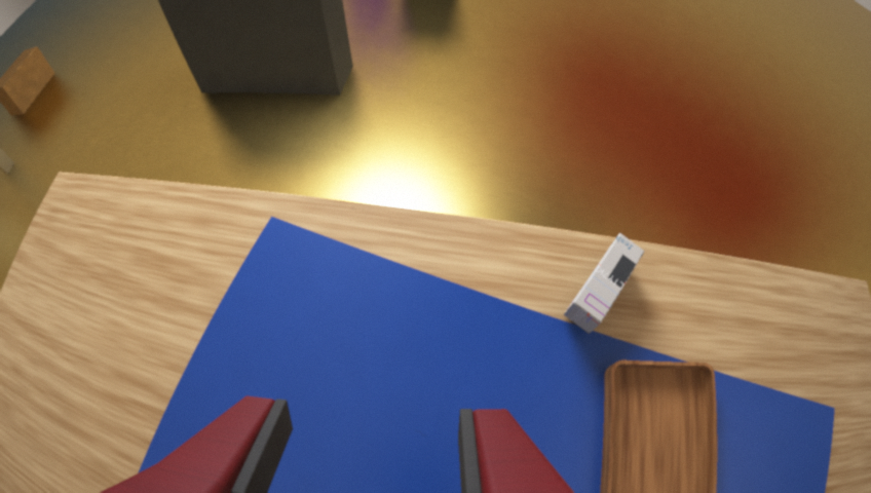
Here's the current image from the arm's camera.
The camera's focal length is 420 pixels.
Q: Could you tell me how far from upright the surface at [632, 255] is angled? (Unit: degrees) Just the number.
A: 90
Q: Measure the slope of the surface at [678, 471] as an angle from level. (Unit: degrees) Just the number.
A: 0
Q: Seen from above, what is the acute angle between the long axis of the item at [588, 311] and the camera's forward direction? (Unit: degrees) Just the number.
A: 40
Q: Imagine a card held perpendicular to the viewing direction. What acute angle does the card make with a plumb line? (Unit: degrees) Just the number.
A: 62
